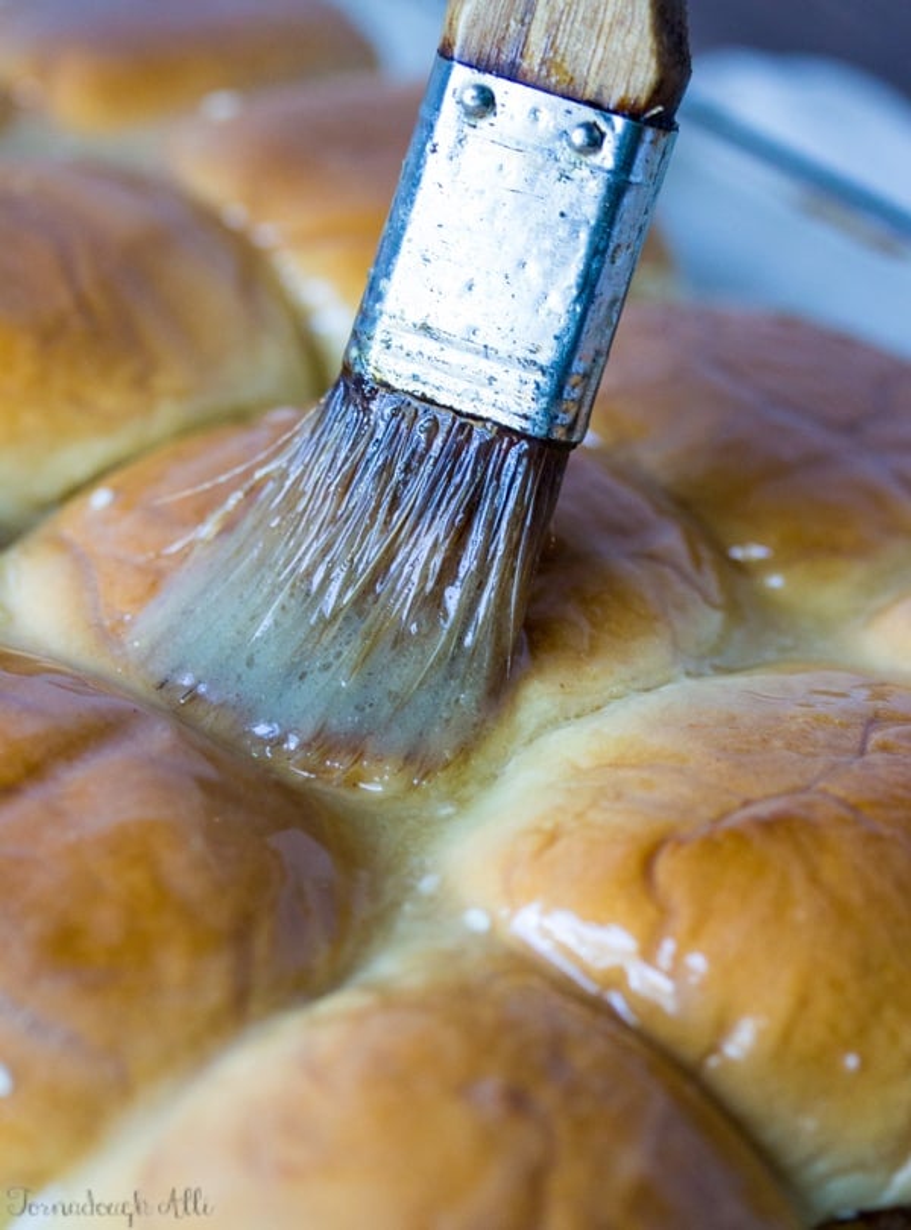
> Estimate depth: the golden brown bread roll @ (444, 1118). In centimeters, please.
19.4 centimeters.
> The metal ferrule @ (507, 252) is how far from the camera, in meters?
0.220 meters.
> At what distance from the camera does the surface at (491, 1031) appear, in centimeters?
20.0 centimeters.
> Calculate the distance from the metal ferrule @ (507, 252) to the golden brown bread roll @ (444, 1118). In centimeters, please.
8.0 centimeters.
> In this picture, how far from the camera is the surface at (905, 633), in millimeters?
259 millimeters.
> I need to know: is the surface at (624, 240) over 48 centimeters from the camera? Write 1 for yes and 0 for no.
0
